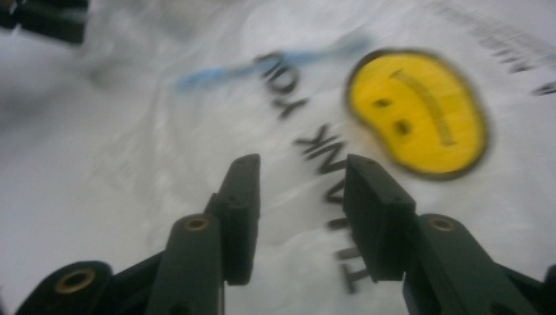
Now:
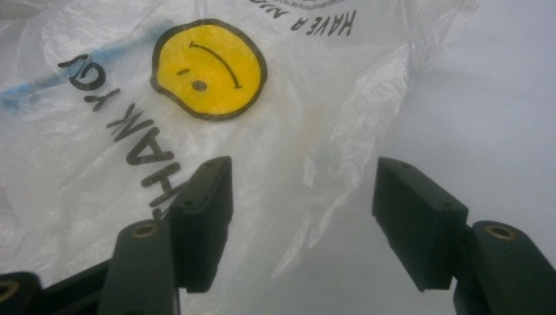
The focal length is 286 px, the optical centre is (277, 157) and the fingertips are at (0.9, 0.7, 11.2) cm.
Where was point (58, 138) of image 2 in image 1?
[242, 140]
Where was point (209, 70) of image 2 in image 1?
[414, 112]
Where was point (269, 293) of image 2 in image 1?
out of view
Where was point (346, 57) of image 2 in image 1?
out of view
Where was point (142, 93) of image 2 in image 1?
[336, 116]
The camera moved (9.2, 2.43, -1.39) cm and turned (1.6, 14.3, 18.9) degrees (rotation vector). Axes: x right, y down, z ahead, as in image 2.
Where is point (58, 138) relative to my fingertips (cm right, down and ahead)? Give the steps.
Match in image 1: (242, 140)
Lens distortion: small
With the camera's turn undone = (242, 140) rotated by (-1.6, -14.3, -18.9) degrees = (164, 172)
Parallax in x = 164 - 58 = 106 px
Pixels from centre = 164 - 277 = -113 px
Depth = (focal length * move right - pixels from centre * move ahead) / parallax = (286 * 9.2 - (-113) * (-1.39)) / 106 = (2631.2 - 157.07) / 106 = 2474.13 / 106 = 23.3 cm
Right of the camera: about -18.1 cm
Down from the camera: about -1.6 cm
Offset = (right, down, depth) - fingertips = (-18.1, -1.6, 23.3) - (0.9, 0.7, 11.2) = (-19.0, -2.3, 12.1) cm
Is that point where the fingertips would close? no
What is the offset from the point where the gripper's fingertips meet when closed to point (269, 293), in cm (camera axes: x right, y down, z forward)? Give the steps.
Match in image 1: out of view, so can't triangulate
Estimated depth: about 14.9 cm
Right of the camera = (x - centre x) * depth / focal length = (269 - 277) * 14.9 / 286 = -0.4 cm
Down from the camera = (y - centre y) * depth / focal length = (293 - 157) * 14.9 / 286 = 7.1 cm
Offset = (right, down, depth) - fingertips = (-0.4, 7.1, 14.9) - (0.9, 0.7, 11.2) = (-1.3, 6.4, 3.7) cm
Is that point where the fingertips would close? no
